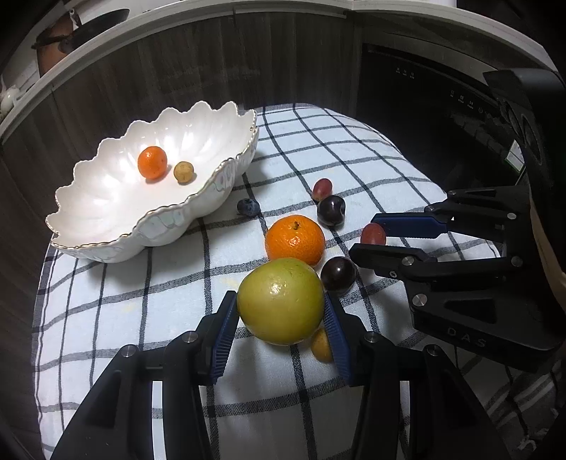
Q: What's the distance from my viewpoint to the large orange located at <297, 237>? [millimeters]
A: 151 mm
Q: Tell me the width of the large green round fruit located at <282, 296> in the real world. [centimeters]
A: 4 cm
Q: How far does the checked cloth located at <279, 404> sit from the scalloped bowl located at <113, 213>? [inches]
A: 11 in
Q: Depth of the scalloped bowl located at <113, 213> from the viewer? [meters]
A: 0.22 m
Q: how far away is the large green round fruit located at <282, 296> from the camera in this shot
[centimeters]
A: 10 cm
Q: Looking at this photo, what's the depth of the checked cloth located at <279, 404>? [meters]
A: 0.11 m
